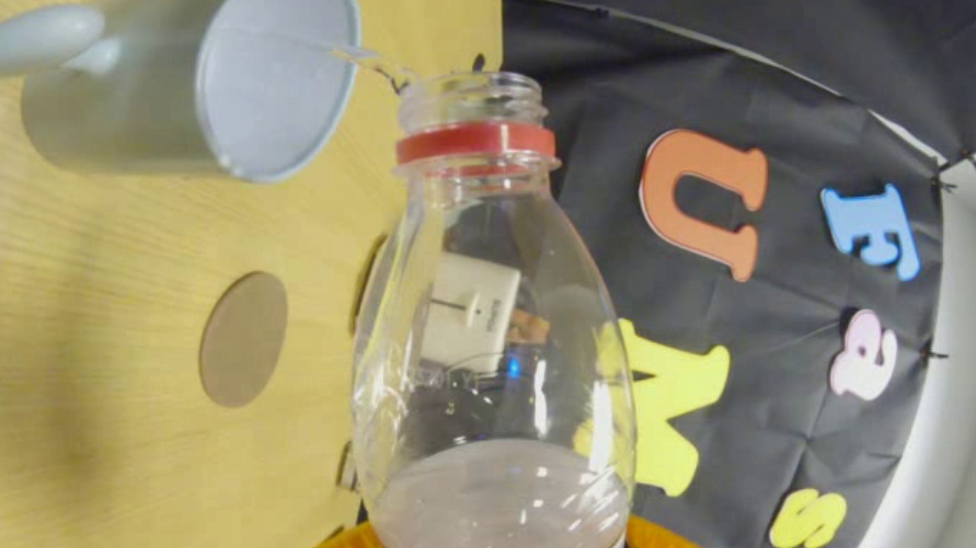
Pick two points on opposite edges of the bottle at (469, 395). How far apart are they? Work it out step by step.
True span ≈ 5.8 cm
Endpoints: (353, 399), (629, 391)
Apparent span = √((629 - 353)² + (399 - 391)²) = 276 px
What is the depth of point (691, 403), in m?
0.911
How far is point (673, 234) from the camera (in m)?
0.906
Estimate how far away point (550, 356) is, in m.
0.088
